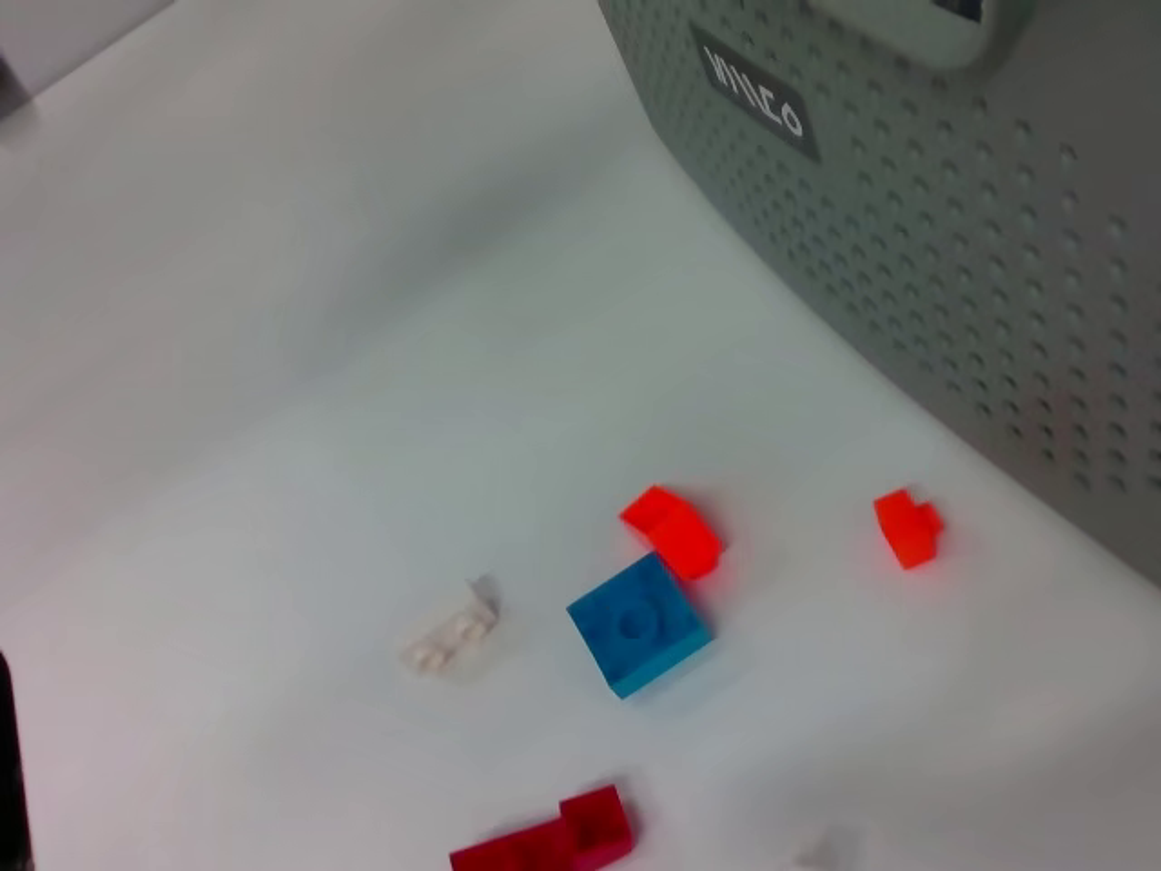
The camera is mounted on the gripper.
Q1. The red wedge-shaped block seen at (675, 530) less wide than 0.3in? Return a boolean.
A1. false

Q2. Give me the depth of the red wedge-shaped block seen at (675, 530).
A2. around 12.9in

